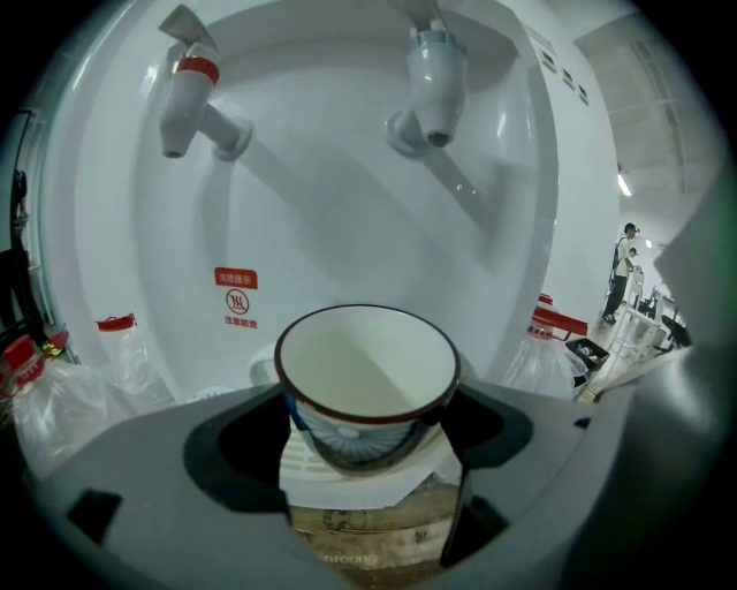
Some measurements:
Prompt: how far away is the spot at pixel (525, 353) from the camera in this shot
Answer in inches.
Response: 9.9 in.

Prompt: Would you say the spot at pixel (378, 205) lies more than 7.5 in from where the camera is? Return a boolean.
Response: false

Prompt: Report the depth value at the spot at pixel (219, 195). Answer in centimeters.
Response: Its depth is about 9.5 cm.

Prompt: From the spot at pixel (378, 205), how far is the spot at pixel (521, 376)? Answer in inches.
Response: Close to 13.9 in.

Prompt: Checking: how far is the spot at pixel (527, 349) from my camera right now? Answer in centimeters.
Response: Maybe 24.8 cm.

